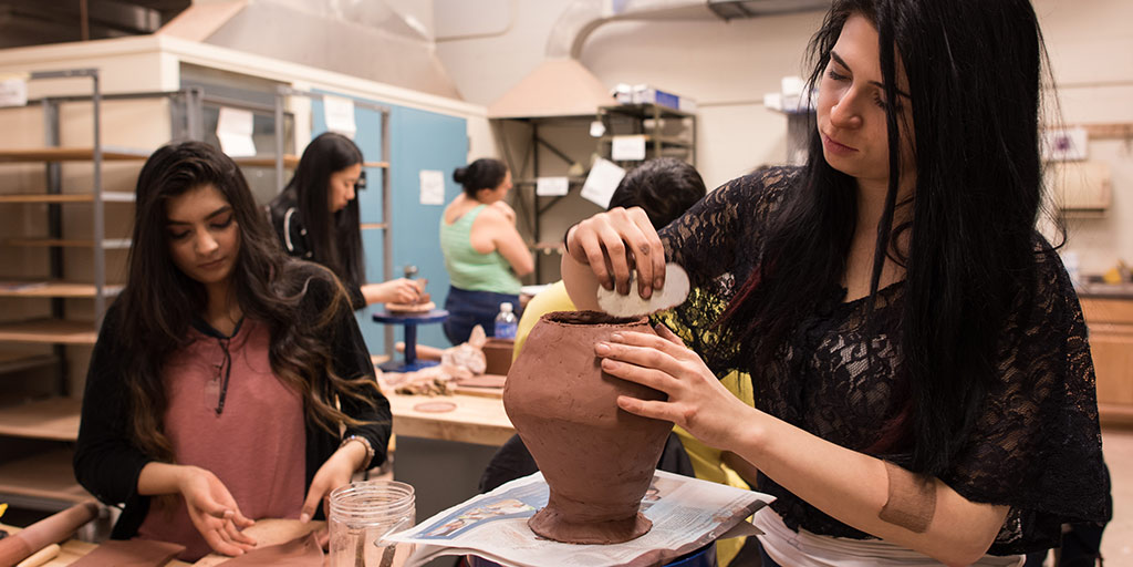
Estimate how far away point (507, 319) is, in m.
3.309
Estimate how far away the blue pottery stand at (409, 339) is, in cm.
316.0
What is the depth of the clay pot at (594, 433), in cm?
100.7
